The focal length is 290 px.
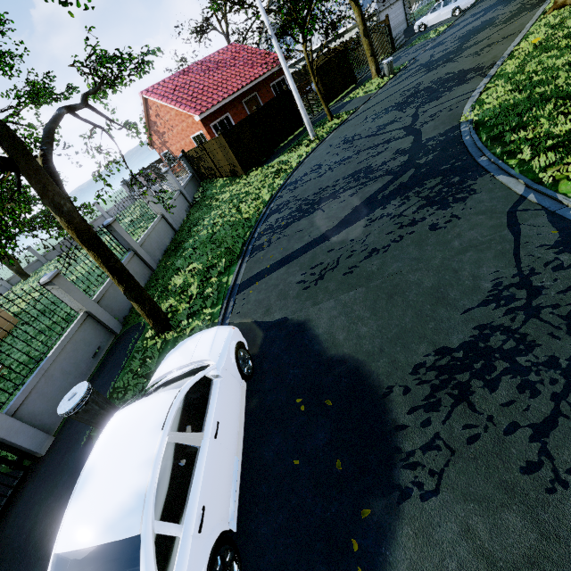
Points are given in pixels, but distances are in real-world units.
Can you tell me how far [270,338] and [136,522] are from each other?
3446 mm

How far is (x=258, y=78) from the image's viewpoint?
22062 millimetres

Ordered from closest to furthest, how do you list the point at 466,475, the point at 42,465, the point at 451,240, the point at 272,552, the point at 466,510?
the point at 466,510, the point at 466,475, the point at 272,552, the point at 451,240, the point at 42,465

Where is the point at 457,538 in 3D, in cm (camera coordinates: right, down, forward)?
(156, 230, 259)

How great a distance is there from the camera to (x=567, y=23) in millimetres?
10375

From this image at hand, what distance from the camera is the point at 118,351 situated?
8312 mm

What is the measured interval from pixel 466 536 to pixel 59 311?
17116 mm

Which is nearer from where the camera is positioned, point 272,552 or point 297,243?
point 272,552

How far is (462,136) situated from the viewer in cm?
816

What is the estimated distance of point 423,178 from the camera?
24.4 ft

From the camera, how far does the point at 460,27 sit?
19.7 m

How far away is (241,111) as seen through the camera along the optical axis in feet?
72.9

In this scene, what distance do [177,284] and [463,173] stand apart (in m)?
8.68

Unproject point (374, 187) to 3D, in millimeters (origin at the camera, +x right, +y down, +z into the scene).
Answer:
(2602, -2863, 8367)

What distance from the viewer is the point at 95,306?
29.0 feet

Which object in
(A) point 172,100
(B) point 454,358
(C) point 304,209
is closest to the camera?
(B) point 454,358

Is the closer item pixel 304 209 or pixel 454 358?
pixel 454 358

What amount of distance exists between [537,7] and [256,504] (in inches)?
933

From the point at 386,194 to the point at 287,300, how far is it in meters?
4.10

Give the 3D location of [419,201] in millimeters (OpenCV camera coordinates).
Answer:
(3191, -2004, 6785)

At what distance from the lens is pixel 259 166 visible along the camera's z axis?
1728 centimetres

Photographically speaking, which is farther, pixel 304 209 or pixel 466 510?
pixel 304 209

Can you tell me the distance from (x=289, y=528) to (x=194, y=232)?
12.0 metres
